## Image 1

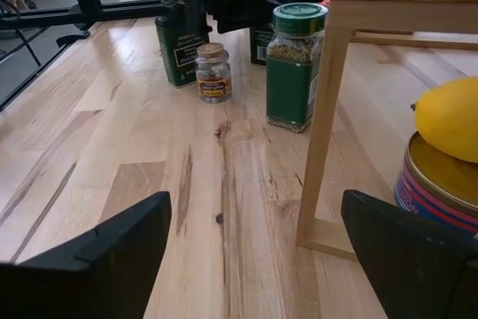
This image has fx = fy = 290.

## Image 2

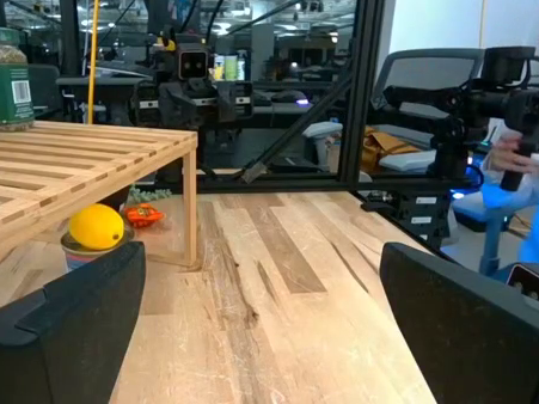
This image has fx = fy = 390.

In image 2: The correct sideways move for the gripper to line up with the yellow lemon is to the left.
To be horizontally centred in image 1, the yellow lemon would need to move left.
